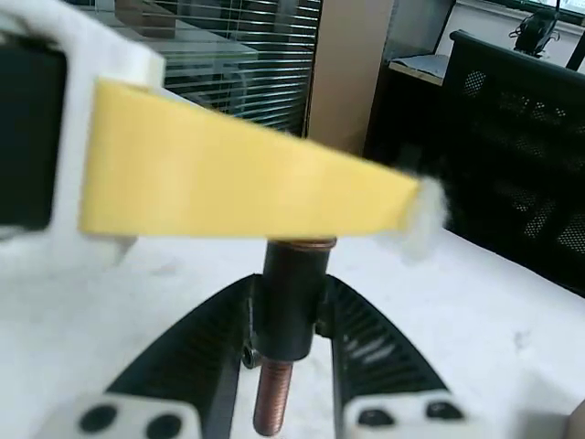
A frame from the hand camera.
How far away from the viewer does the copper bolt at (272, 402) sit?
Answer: ~13.7 cm
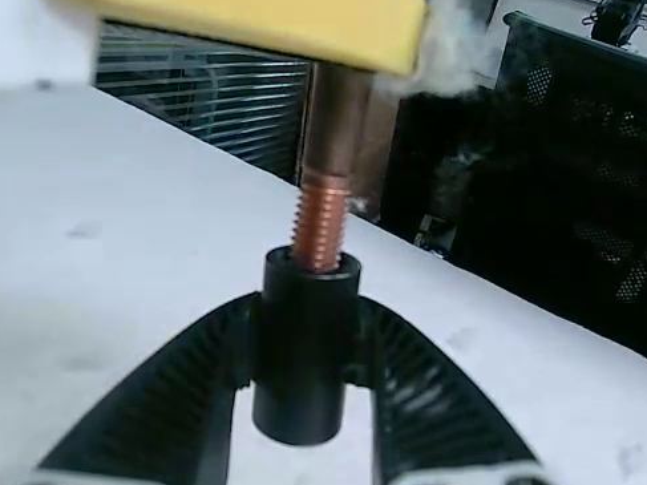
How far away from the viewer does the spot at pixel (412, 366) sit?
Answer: ~10.0 cm
